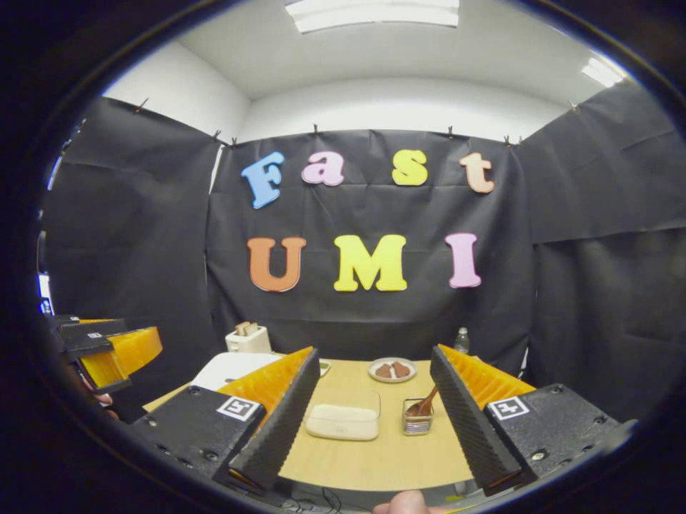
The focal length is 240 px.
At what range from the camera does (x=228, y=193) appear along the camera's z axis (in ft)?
3.70

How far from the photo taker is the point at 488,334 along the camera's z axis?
0.99 metres

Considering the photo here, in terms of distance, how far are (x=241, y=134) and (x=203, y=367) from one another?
5.875 feet

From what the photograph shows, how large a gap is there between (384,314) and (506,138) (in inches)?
64.12

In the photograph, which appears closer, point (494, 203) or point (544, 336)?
point (544, 336)

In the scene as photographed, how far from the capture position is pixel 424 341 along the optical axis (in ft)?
3.42

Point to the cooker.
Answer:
(229, 370)

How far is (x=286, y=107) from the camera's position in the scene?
1.46 m

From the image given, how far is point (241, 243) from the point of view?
1.14 meters

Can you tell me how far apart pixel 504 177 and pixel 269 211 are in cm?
140.4

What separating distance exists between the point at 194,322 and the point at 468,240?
1.52 m

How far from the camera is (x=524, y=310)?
95.3cm

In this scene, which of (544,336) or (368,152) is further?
(368,152)

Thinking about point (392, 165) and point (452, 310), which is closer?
point (452, 310)

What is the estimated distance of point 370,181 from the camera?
3.951 feet

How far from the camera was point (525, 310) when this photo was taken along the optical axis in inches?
37.44

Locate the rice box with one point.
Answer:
(343, 421)

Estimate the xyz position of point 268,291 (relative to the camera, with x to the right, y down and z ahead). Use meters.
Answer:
(-0.395, 0.202, 1.153)

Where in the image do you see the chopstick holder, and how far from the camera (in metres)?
[418,421], 0.411 metres

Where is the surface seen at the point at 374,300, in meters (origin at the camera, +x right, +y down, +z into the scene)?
(0.154, 0.242, 1.112)
